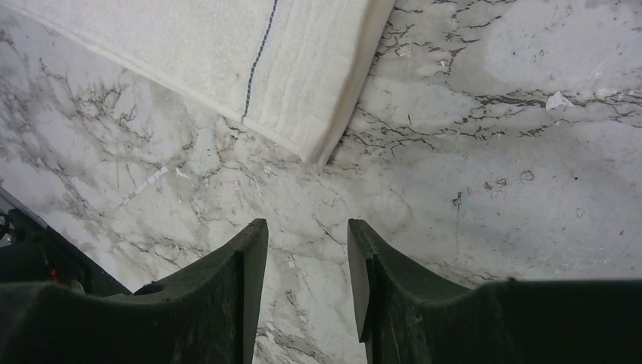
**Question:** the white towel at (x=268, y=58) less than 24 centimeters from the end effector fingertips
Reply YES or NO.
**Answer:** YES

